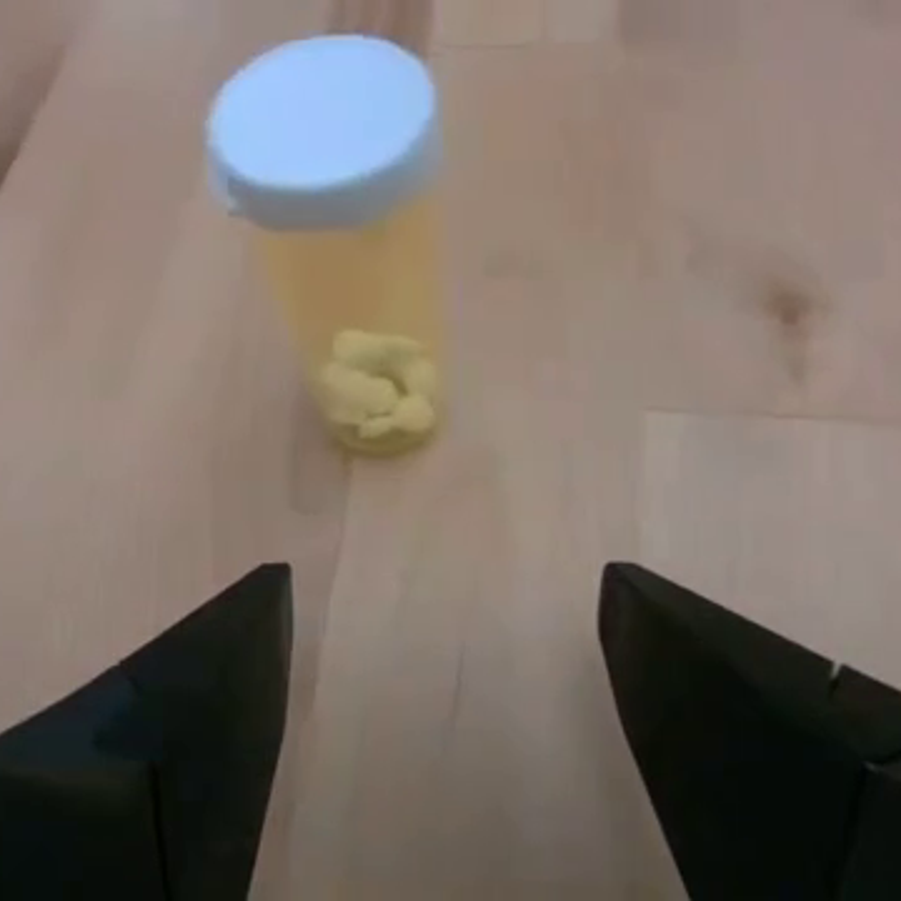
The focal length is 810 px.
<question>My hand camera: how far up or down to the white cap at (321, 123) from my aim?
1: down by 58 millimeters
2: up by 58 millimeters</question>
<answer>2: up by 58 millimeters</answer>
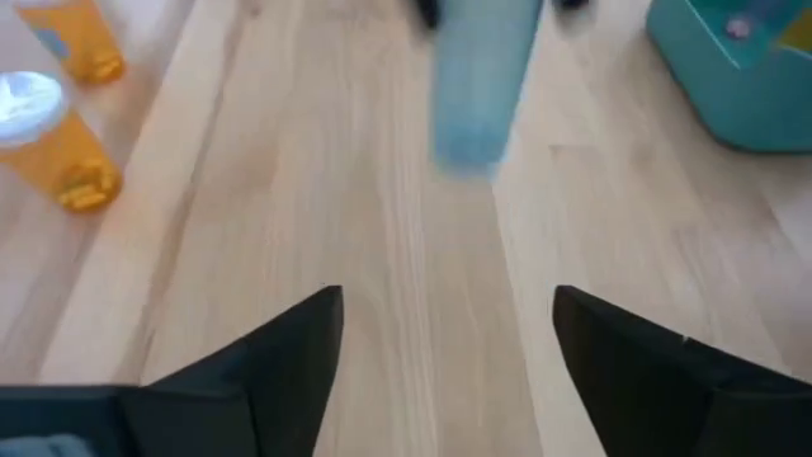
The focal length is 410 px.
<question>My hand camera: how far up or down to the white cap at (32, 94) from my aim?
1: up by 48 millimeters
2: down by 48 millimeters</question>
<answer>1: up by 48 millimeters</answer>
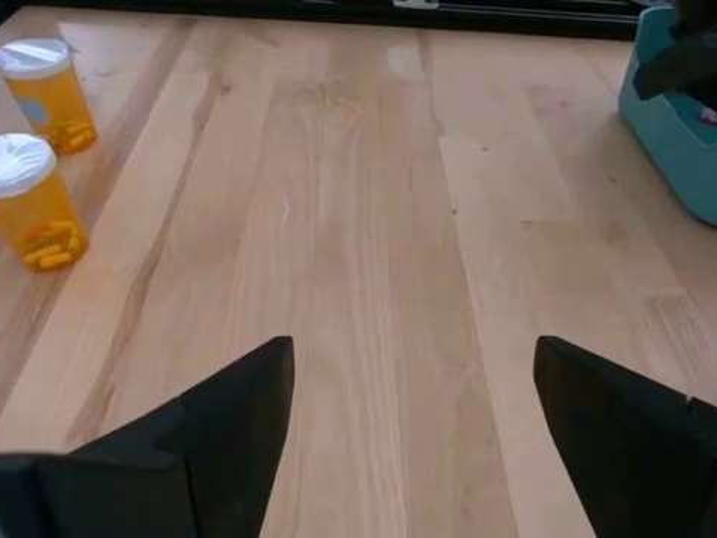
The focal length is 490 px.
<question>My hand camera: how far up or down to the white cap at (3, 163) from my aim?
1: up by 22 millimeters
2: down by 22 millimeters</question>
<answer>1: up by 22 millimeters</answer>
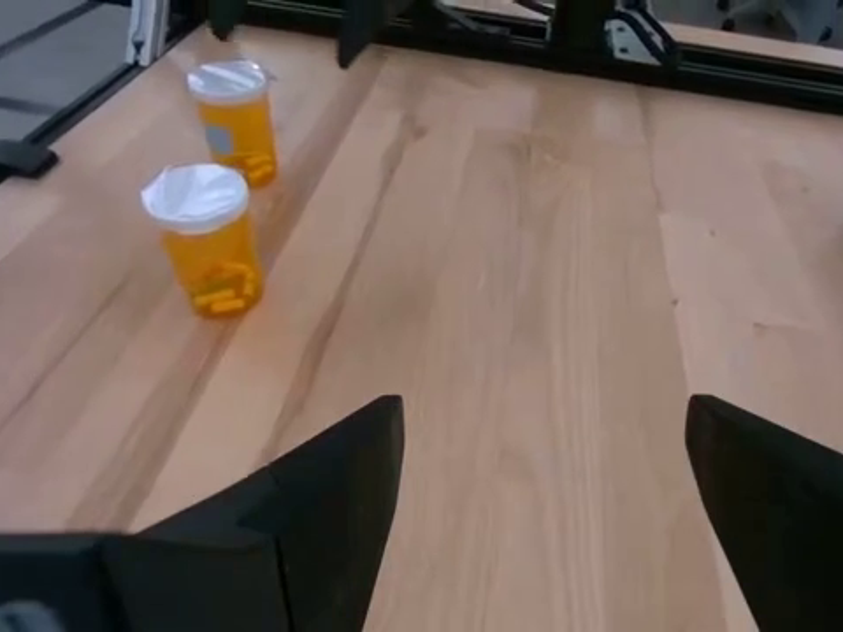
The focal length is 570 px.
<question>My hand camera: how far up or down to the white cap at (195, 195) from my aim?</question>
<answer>Up by 17 millimeters</answer>
